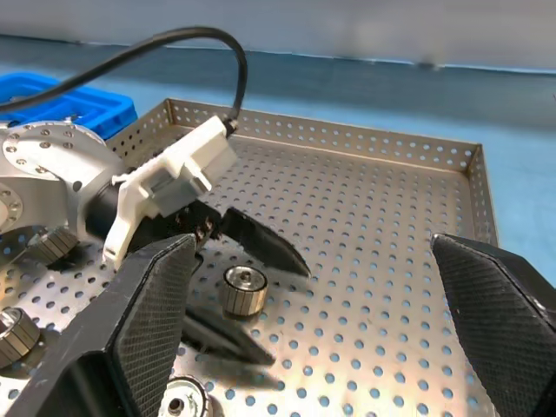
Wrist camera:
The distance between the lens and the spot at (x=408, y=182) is 36.8 centimeters.
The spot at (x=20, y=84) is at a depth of 49.9 centimeters.
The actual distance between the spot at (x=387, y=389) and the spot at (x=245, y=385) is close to 9.1 centimeters.
